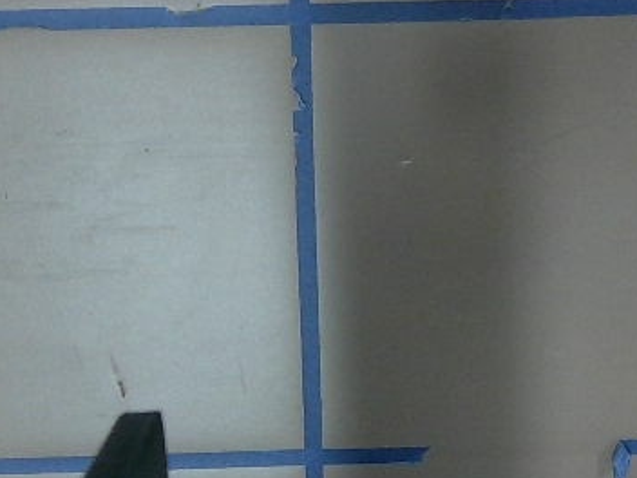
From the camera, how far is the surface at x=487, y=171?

about 425 millimeters

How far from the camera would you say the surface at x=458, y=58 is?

about 410 millimeters

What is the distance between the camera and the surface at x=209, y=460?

about 474 millimeters

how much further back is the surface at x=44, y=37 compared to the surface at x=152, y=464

about 276 millimeters

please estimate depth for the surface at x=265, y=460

about 473 millimeters

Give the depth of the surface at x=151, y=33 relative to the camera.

about 411 millimeters

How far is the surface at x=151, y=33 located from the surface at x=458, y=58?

about 149 millimeters

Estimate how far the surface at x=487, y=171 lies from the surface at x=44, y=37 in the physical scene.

about 227 millimeters

